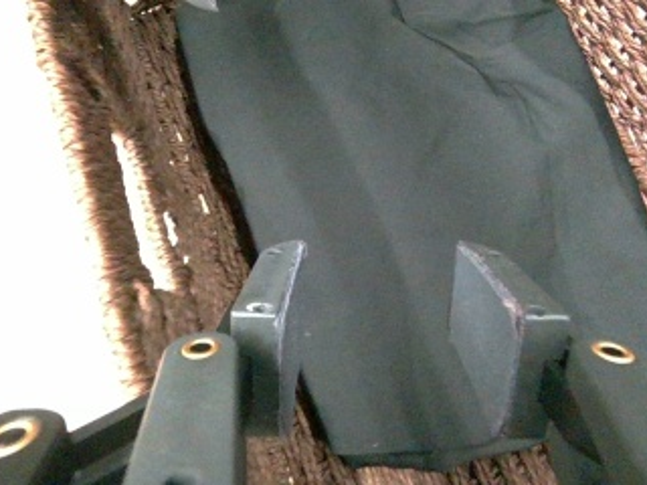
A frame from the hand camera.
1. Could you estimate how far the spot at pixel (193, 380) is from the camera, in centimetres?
Its depth is about 6.2 centimetres.
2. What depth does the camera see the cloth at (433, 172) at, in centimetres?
Looks like 20.2 centimetres.
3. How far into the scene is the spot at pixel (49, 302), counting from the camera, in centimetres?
25.2 centimetres.
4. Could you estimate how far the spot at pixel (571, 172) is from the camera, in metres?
The camera is 0.204 metres from the spot at pixel (571, 172).
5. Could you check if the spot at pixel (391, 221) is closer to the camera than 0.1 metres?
No.
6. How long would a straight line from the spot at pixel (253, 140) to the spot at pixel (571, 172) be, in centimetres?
Best guess: 15.8 centimetres.
